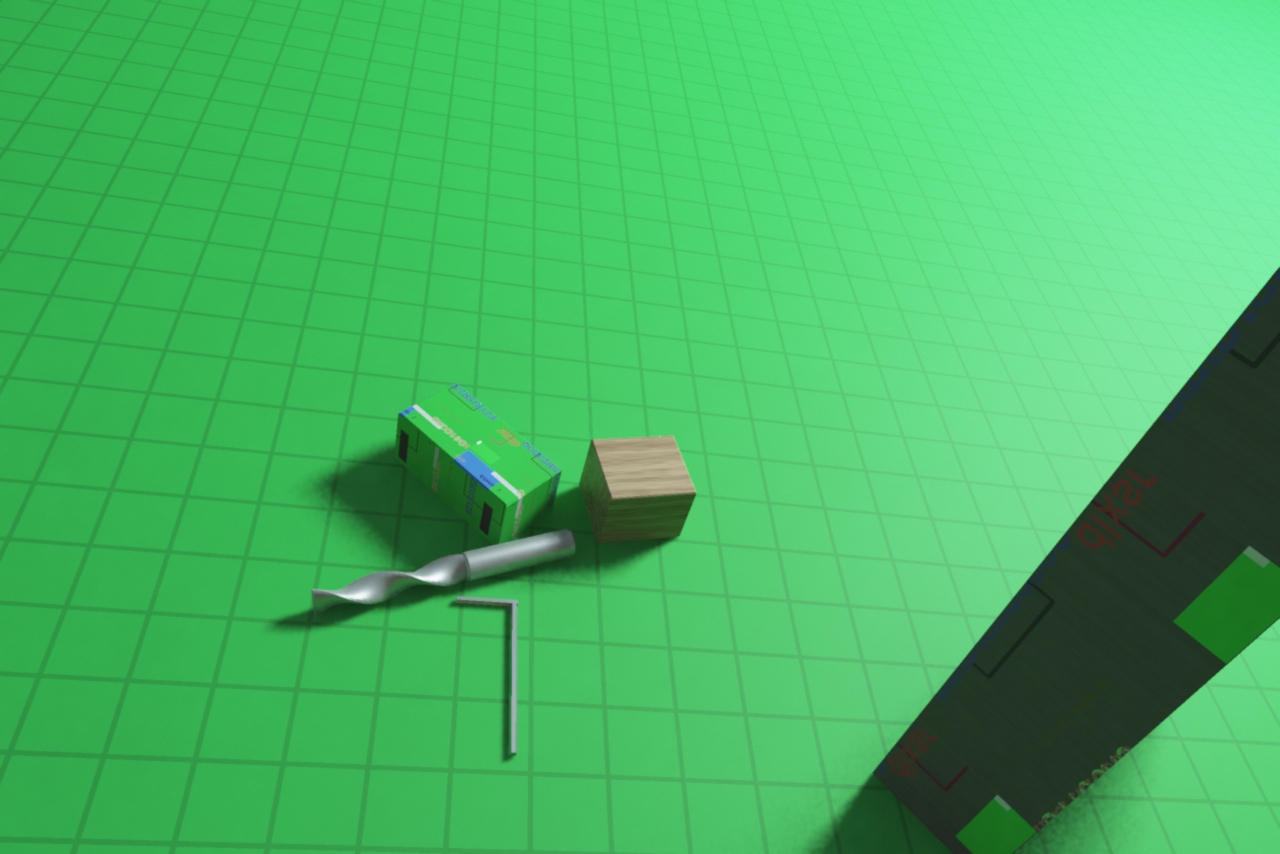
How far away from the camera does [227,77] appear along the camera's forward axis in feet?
2.169

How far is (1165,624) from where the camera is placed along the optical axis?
292 mm

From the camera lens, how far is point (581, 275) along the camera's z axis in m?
0.598

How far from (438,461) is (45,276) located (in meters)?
0.226

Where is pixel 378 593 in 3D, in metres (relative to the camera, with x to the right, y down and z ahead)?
(-0.103, 0.066, 0.408)

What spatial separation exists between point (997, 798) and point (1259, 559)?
14.2cm

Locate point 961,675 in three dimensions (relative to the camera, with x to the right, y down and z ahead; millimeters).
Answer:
(111, 85, 355)

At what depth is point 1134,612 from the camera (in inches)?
11.74

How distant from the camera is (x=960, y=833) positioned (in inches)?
15.14

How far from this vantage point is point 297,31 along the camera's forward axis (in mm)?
723

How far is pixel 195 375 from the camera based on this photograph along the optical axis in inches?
18.76

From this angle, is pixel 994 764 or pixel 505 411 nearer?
pixel 994 764

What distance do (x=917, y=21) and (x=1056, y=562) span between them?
2.760ft

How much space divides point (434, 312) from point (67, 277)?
0.576ft

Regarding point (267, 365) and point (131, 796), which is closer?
point (131, 796)

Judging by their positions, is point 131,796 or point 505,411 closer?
point 131,796

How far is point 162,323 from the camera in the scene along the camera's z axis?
1.625 ft
